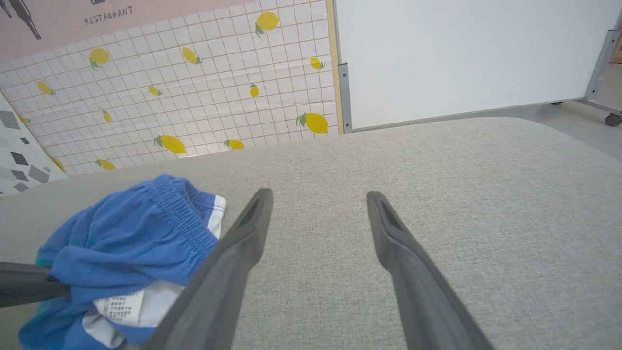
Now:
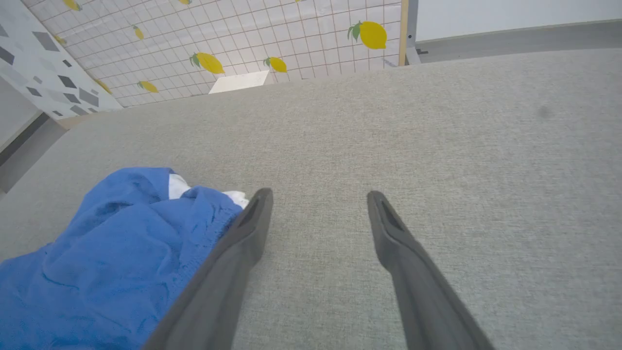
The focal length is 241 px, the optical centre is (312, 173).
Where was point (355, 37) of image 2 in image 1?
[302, 124]
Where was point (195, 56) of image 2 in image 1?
[159, 138]
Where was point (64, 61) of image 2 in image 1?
[22, 138]
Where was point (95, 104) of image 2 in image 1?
[44, 181]
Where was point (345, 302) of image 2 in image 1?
[266, 296]
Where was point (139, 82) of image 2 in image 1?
[97, 161]
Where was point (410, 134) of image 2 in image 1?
[328, 174]
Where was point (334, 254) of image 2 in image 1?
[260, 261]
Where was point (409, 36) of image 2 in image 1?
[346, 124]
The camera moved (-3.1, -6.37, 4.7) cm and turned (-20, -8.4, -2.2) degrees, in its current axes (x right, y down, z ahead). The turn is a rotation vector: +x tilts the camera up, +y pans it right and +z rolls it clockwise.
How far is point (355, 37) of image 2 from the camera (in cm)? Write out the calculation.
In image 1: (302, 124)
Lens distortion: small
Without the rotation = (302, 124) rotated by (20, 8.4, 2.2) degrees = (343, 25)
Shift in x = 343 - 355 = -12 px
Pixels from centre = 343 - 312 = 31 px
Depth = (focal length * move right - pixels from centre * move ahead) / shift = (241 * (-3.1) - 31 * 4.7) / (-12) = (-747.1 - 145.7) / (-12) = -892.8 / (-12) = 74.4 cm
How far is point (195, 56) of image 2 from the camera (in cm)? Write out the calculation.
In image 1: (159, 138)
Lens distortion: small
Without the rotation = (159, 138) rotated by (20, 8.4, 2.2) degrees = (193, 45)
Shift in y = 45 - 56 = -11 px
Pixels from centre = 45 - 173 = -128 px
Depth = (focal length * move down - pixels from centre * move ahead) / shift = (241 * (-6.37) - (-128) * 4.7) / (-11) = (-1535.17 - (-601.6)) / (-11) = -933.57 / (-11) = 84.9 cm
